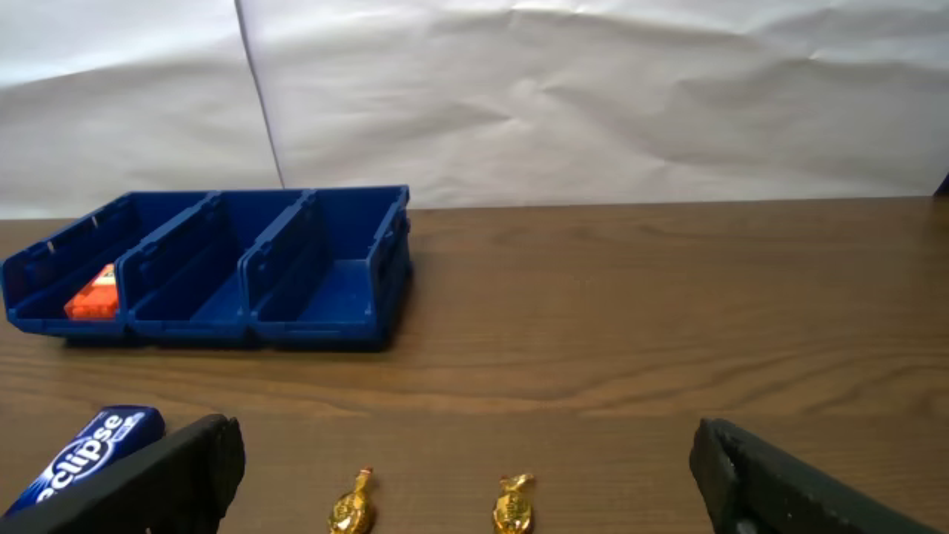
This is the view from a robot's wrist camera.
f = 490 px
1. how to center the jaws on the blue candy pack at 126,427? left or right, up or down, how much
A. 212 millimetres right, then 148 millimetres down
B. 212 millimetres right, then 148 millimetres up
C. 212 millimetres left, then 148 millimetres up
D. 212 millimetres left, then 148 millimetres down
D.
2. Is the gold foil-wrapped twist candy at 512,506 less than 90 millimetres away from the gripper tips or not?
A. Yes
B. No
B.
3. How much reach is still needed along the approach axis to get level with the blue candy pack at 126,427?
A. 599 millimetres
B. 285 millimetres
C. 135 millimetres
C.
